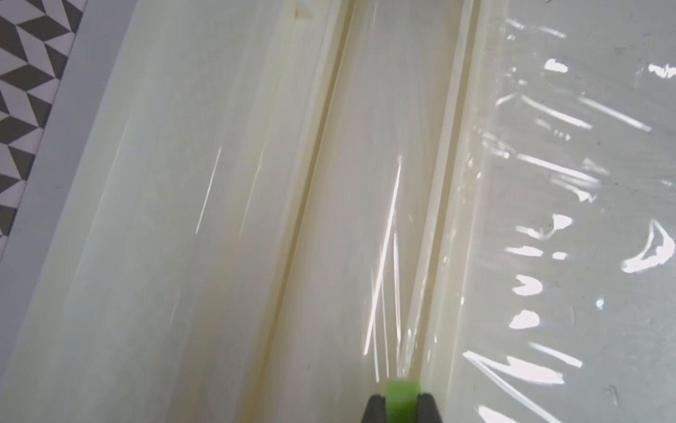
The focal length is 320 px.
### Judging from the image, how far is pixel x=626, y=73 from the wrap located at x=596, y=209? Tell me briefly.
About 2.8 in, straight-line.

### Could you tell me how far apart pixel x=410, y=417 and pixel x=638, y=251 really are? Tell me briefly.
Around 5.4 in.

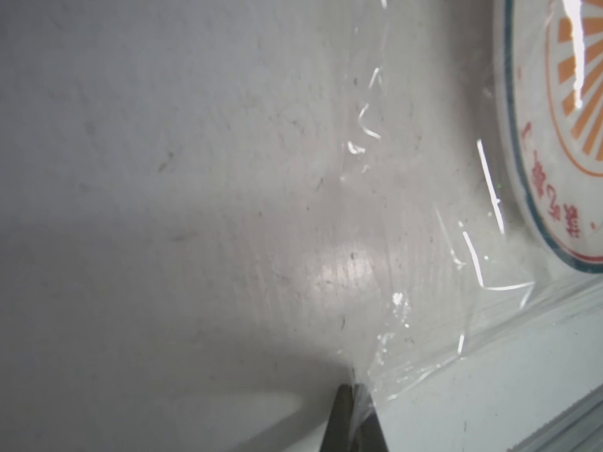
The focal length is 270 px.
### Judging from the image, how far is pixel x=502, y=227 from the plate located at x=596, y=150? Tell me briefly.
About 2.5 in, straight-line.

### Could you tell me how far apart pixel x=398, y=38 and pixel x=178, y=277 really are? Tell me briefly.
Around 3.4 in.

